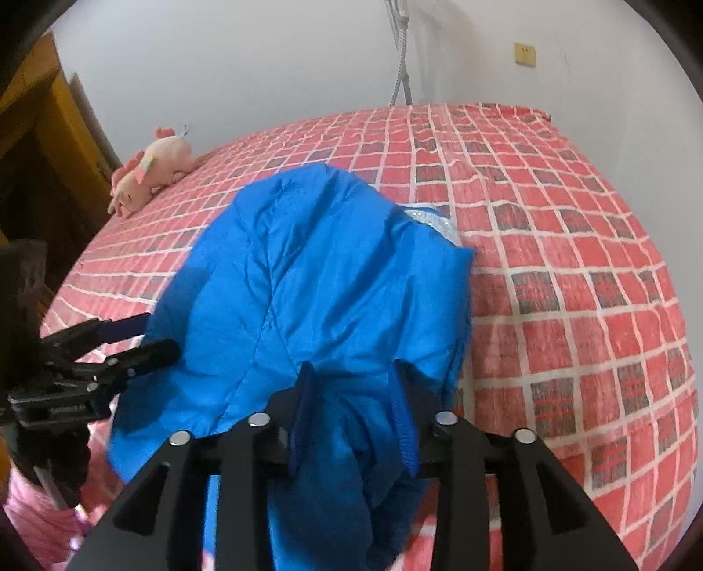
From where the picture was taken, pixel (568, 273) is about 0.197 m away.
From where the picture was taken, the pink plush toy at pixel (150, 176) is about 0.553 m away.
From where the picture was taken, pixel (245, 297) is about 0.150 m away.
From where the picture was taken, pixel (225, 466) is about 0.053 m away.
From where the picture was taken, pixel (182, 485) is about 0.045 m away.
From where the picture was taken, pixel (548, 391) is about 0.149 m away.
